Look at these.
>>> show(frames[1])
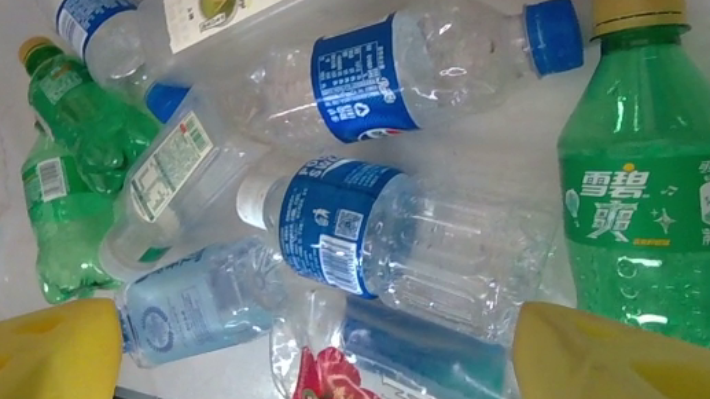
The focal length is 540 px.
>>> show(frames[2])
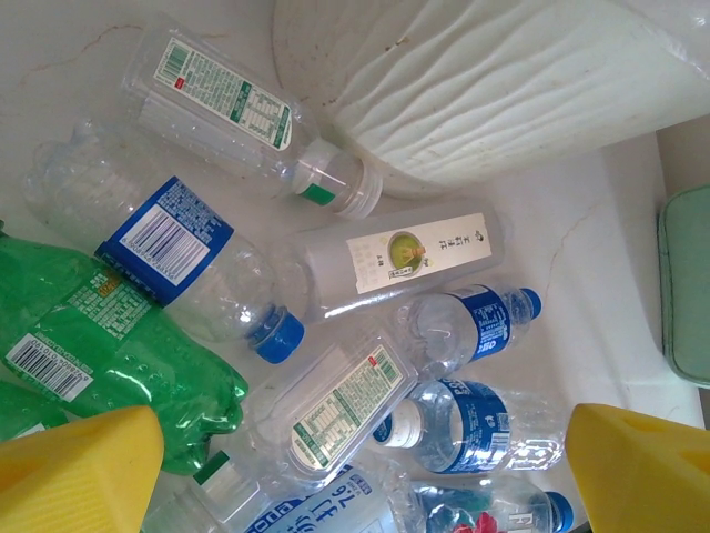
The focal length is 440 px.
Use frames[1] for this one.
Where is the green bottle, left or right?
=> Right
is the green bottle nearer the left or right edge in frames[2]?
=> Left
